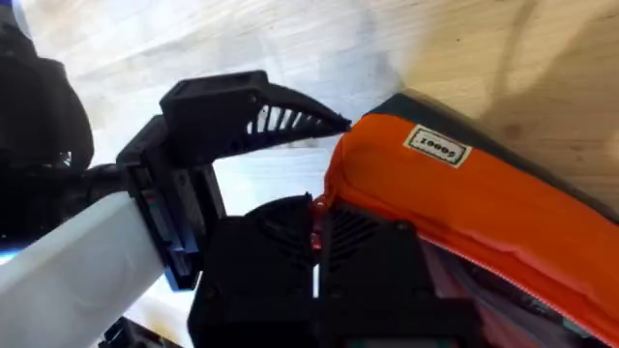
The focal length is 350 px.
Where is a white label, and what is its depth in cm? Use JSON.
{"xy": [428, 141], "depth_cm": 22.7}
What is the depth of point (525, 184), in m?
0.216
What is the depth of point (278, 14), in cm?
32.5
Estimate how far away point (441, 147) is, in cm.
22.7
